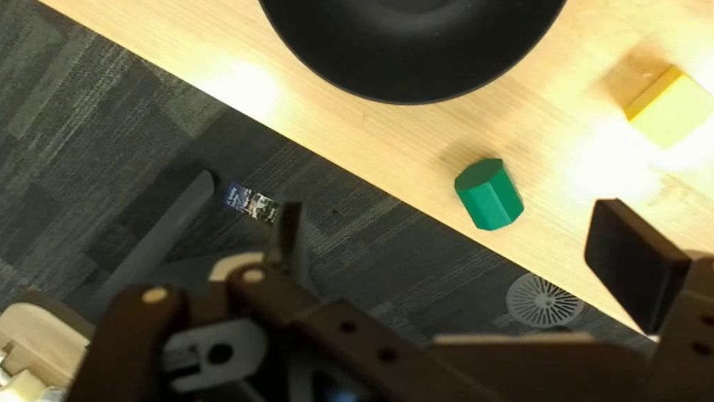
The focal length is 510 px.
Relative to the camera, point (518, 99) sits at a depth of 35 centimetres.
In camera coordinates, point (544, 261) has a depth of 42 centimetres.
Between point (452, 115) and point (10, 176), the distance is 168 centimetres.
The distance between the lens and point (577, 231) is 40 centimetres.
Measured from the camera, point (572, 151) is 37 centimetres away.
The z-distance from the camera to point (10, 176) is 161 centimetres.
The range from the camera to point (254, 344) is 11 centimetres.
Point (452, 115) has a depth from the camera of 37 centimetres.
